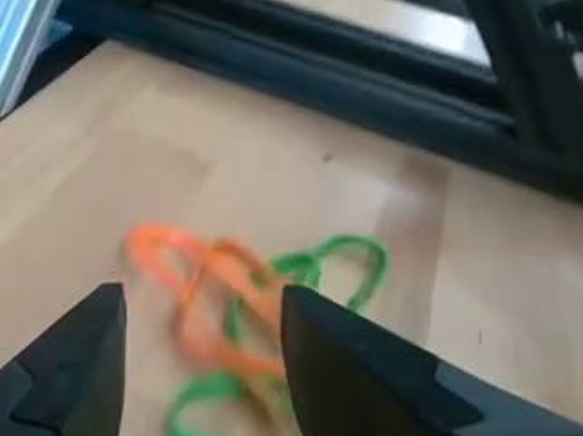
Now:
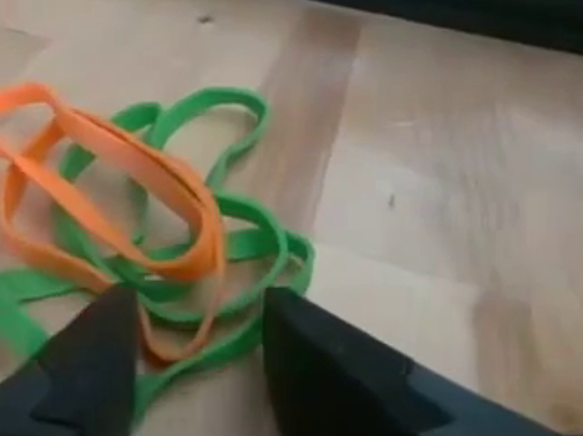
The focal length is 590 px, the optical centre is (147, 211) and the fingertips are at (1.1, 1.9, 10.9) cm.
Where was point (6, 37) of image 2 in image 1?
[180, 159]
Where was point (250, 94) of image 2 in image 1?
[372, 240]
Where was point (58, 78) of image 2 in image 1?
[222, 206]
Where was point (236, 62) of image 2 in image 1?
[354, 203]
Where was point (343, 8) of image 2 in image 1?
[435, 155]
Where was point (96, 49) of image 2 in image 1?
[249, 179]
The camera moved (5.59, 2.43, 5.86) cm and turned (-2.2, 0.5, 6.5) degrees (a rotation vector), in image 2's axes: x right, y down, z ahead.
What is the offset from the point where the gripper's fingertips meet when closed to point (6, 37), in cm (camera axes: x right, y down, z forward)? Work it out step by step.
Match in image 1: (180, 159)
Lens distortion: small
Corrected for the turn = (180, 159) rotated by (2.2, -0.5, -6.5) degrees = (168, 133)
Disparity in x = 168 - 6 = 162 px
Pixels from centre = 168 - 147 = 21 px
Depth = (focal length * move right - pixels from centre * move ahead) / disparity = (590 * 5.59 - 21 * 5.86) / 162 = (3298.1 - 123.06) / 162 = 3175.04 / 162 = 19.6 cm
Right of the camera = (x - centre x) * depth / focal length = (6 - 147) * 19.6 / 590 = -4.7 cm
Down from the camera = (y - centre y) * depth / focal length = (37 - 211) * 19.6 / 590 = -5.8 cm
Offset = (right, down, depth) - fingertips = (-4.7, -5.8, 19.6) - (1.1, 1.9, 10.9) = (-5.8, -7.7, 8.7) cm
If I closed now, would that point be between the fingertips? no
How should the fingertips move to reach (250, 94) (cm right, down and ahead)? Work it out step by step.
Match in image 1: (372, 240)
Lens distortion: small
Corrected for the turn = (372, 240) rotated by (2.2, -0.5, -6.5) degrees = (367, 192)
Disparity in x = 367 - 250 = 117 px
Pixels from centre = 367 - 147 = 220 px
Depth = (focal length * move right - pixels from centre * move ahead) / disparity = (590 * 5.59 - 220 * 5.86) / 117 = (3298.1 - 1289.2) / 117 = 2008.9 / 117 = 17.2 cm
Right of the camera = (x - centre x) * depth / focal length = (250 - 147) * 17.2 / 590 = 3.0 cm
Down from the camera = (y - centre y) * depth / focal length = (94 - 211) * 17.2 / 590 = -3.4 cm
Offset = (right, down, depth) - fingertips = (3.0, -3.4, 17.2) - (1.1, 1.9, 10.9) = (1.9, -5.3, 6.3) cm
If I closed now, would that point be between the fingertips? no
